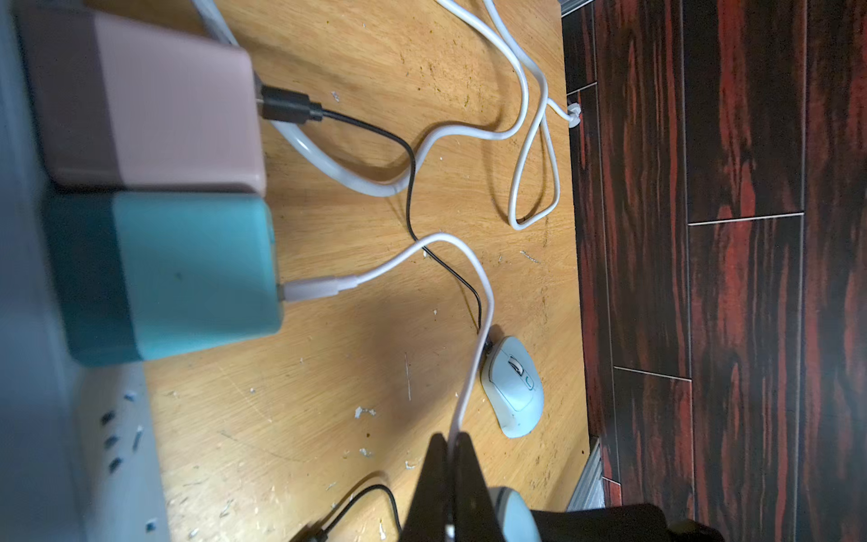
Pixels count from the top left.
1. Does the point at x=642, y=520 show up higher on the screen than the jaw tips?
No.
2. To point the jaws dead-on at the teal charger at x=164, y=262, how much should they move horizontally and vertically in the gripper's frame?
Left 7 centimeters, then up 6 centimeters.
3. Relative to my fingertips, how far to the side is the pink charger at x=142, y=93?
Left 8 centimeters.
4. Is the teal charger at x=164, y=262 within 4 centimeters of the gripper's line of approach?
No.
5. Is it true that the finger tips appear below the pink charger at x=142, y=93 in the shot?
Yes.
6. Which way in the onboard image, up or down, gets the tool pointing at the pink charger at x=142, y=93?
Up.
